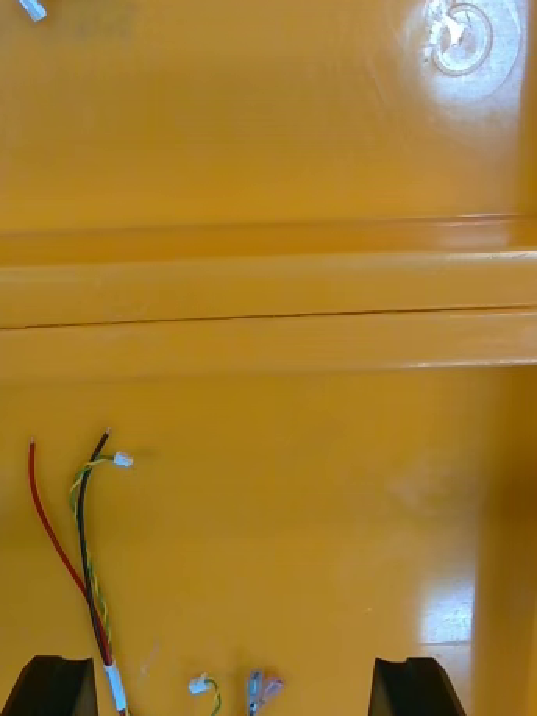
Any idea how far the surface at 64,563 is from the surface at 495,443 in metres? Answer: Around 0.174 m
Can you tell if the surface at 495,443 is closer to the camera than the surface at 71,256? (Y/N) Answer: N
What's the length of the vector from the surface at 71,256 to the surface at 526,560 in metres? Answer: Around 0.214 m
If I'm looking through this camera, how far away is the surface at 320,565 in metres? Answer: Around 0.247 m
